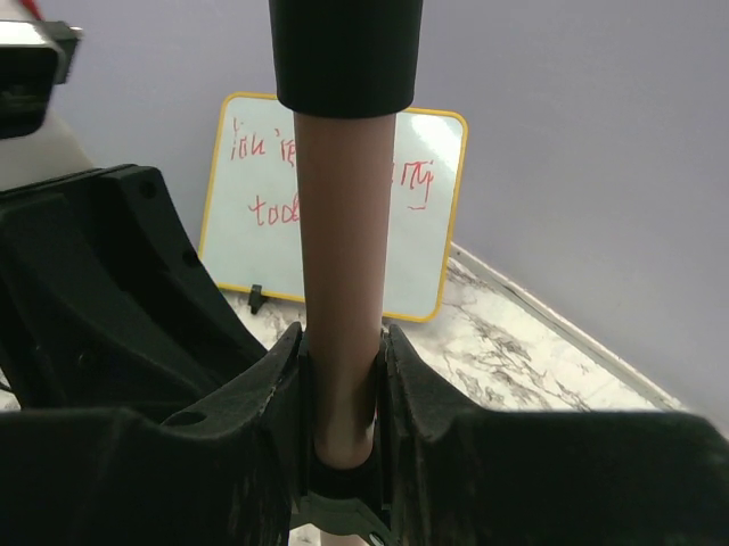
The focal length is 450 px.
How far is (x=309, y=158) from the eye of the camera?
3.02 inches

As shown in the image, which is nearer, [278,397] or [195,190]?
[278,397]

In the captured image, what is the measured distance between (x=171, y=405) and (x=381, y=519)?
0.260ft

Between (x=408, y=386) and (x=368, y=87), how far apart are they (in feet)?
0.185

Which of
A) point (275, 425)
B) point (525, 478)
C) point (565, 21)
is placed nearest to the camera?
point (525, 478)

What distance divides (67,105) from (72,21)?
0.099 metres

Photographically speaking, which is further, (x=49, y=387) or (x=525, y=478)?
(x=49, y=387)

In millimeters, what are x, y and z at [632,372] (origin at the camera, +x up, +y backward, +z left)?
(-123, -564, -337)

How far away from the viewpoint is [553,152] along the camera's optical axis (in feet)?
1.919

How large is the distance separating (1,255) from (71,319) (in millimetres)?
26

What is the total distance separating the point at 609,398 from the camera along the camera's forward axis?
1.734 feet

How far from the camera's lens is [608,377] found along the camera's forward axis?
555 mm

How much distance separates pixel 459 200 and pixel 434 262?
22.2 cm

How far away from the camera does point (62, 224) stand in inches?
5.74

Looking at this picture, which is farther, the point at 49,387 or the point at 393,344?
the point at 49,387

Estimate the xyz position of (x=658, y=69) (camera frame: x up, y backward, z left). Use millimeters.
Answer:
(212, -452, -298)

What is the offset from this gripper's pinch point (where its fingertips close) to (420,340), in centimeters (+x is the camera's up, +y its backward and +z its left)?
(-6.6, -44.4, -7.6)

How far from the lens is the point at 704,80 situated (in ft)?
1.378

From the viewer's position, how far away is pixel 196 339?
17.3 centimetres

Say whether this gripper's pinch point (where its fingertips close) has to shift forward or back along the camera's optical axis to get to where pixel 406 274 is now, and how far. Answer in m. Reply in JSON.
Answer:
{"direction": "forward", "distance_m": 0.441}

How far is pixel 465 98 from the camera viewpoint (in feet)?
2.238

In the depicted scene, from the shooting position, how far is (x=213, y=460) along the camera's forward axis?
0.048m

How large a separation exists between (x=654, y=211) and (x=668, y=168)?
49 mm

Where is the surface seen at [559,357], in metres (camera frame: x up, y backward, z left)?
(-0.106, -0.579, -0.250)

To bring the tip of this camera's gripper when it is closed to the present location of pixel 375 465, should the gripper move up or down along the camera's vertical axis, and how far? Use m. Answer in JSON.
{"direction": "down", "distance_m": 0.035}

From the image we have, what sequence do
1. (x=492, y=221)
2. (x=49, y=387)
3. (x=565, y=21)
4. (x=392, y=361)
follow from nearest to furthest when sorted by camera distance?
1. (x=392, y=361)
2. (x=49, y=387)
3. (x=565, y=21)
4. (x=492, y=221)

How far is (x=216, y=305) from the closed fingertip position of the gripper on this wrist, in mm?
61
